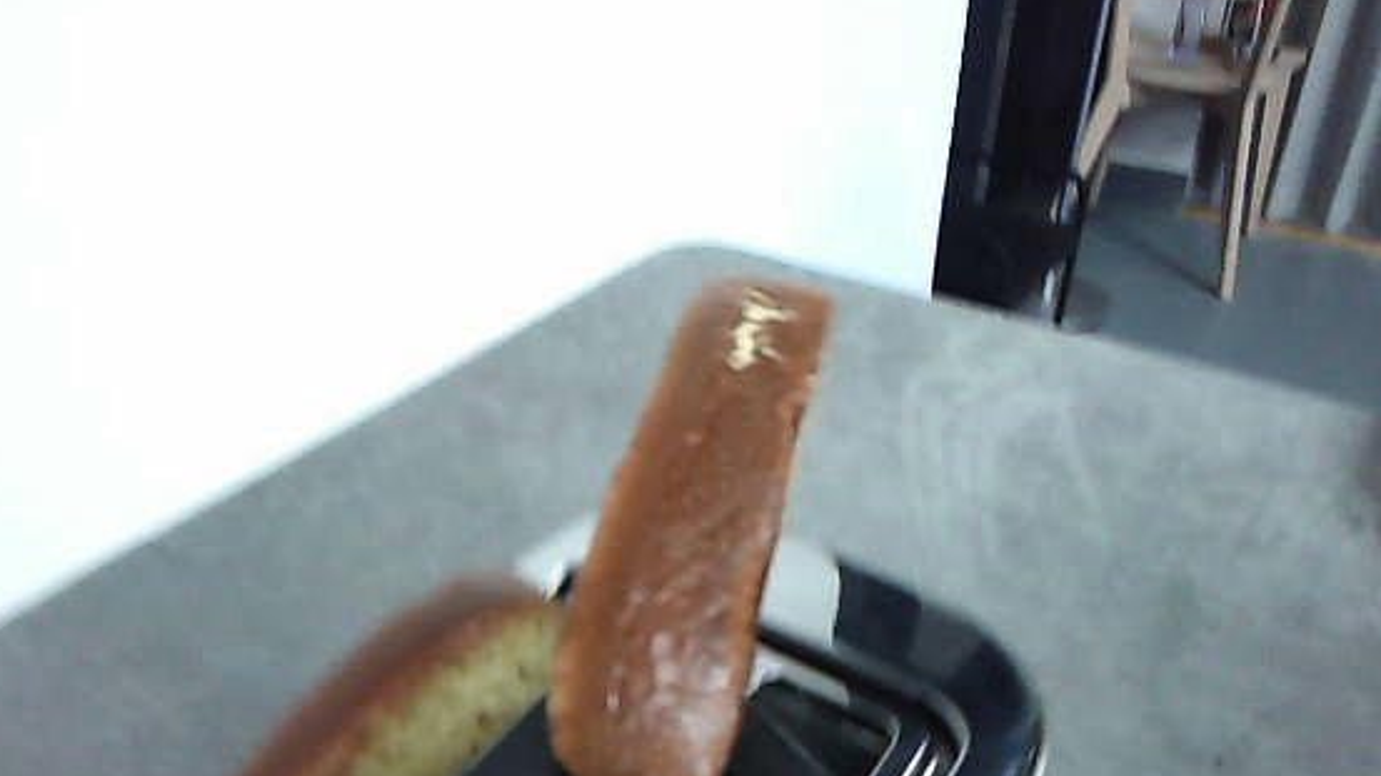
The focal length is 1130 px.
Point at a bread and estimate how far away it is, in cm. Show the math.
Pixel: (658, 635)
Opposite edges: (557, 649), (744, 684)
Apparent size = √((744 - 557)² + (684 - 649)²) = 190 px
Real size ≈ 1.6 cm
Depth = focal length × real size / apparent size = 1130 × 1.6 / 190 = 9.5 cm
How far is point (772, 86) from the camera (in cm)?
110.6
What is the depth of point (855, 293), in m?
0.937
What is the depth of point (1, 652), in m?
0.577
